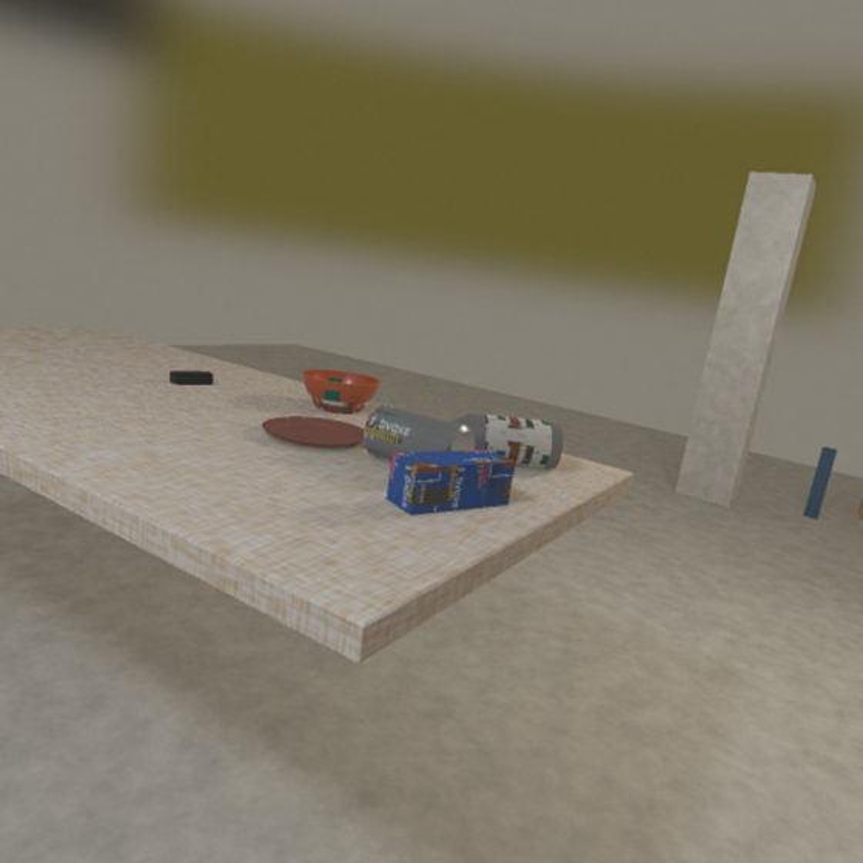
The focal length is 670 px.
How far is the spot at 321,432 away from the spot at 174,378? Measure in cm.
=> About 32.5 centimeters.
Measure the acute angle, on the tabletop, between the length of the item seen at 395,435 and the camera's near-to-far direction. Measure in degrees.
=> About 59 degrees.
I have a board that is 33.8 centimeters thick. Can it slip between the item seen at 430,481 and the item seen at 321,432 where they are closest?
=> Nope.
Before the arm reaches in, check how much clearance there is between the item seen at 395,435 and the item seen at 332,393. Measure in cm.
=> About 17.9 centimeters.
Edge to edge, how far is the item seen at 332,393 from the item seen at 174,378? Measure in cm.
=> About 16.3 centimeters.
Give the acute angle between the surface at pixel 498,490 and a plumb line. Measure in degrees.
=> About 0 degrees.
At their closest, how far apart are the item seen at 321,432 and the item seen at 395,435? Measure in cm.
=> About 2.3 centimeters.
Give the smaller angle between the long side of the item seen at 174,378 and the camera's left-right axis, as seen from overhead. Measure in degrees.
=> About 39 degrees.
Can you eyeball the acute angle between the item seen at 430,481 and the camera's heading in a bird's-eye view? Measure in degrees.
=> About 54 degrees.
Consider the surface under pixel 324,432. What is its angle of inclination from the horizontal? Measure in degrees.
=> About 2 degrees.
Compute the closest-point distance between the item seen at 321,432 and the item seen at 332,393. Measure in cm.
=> About 7.4 centimeters.
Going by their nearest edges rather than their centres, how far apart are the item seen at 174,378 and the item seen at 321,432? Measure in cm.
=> About 25.7 centimeters.
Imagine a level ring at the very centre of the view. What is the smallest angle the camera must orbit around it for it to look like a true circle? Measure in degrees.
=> About 77 degrees.
